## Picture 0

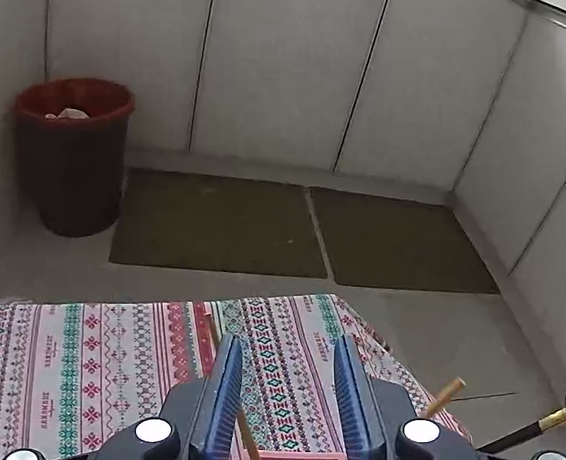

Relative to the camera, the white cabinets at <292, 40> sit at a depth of 95.9cm.
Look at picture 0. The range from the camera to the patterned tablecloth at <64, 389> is 37.8cm.
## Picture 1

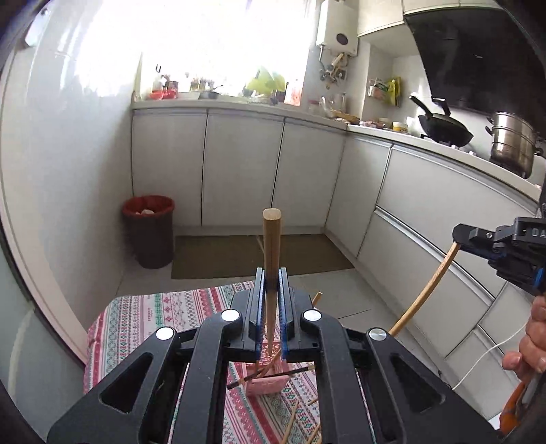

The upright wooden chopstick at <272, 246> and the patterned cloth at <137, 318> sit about 46.8cm from each other.
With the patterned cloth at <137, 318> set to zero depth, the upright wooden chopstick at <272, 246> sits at -27.7cm.
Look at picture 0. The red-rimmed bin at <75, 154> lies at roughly 78.1cm from the camera.
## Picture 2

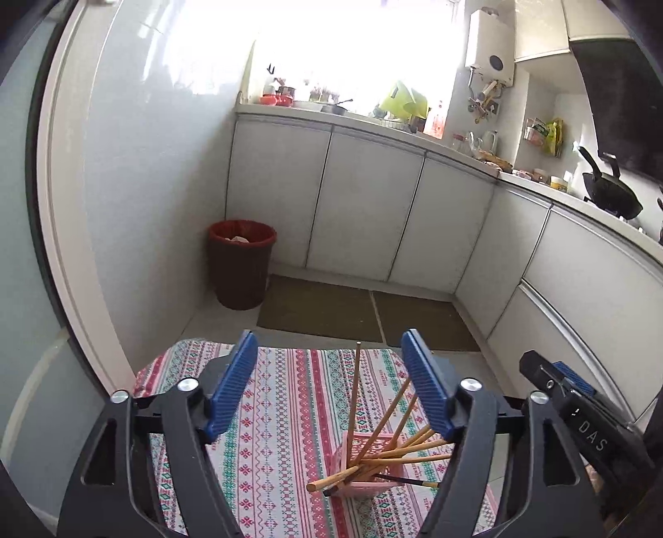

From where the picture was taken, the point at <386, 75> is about 122.4cm away.
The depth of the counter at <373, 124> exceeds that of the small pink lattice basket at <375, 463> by 63.0cm.
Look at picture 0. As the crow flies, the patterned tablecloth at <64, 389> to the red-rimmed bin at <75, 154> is 54.0cm.
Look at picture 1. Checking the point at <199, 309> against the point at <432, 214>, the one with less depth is the point at <199, 309>.
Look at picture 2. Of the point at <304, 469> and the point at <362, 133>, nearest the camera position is the point at <304, 469>.
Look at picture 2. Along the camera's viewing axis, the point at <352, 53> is 115.1cm out.
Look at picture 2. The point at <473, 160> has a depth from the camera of 92.1cm.
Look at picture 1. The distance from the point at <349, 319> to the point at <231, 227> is 80.8cm.
